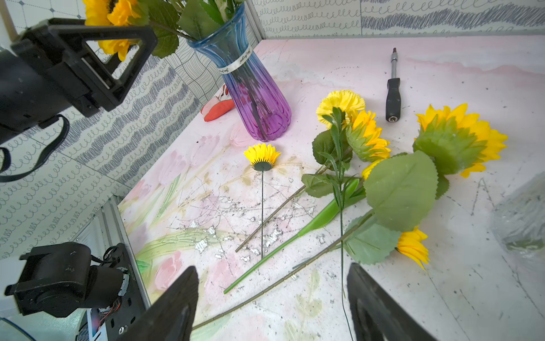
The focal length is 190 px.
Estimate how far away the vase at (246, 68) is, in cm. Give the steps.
Actual span ~ 20.5 cm
Edge pixels: (219, 28), (287, 128)
Apparent span = sqrt((287 - 219)**2 + (128 - 28)**2) = 121 px
Distance = focal length * actual span / apparent span = 190 * 20.5 / 121 = 32.2 cm
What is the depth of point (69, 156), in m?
0.49
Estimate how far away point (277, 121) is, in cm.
38.3
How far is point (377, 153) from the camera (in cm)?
27.0
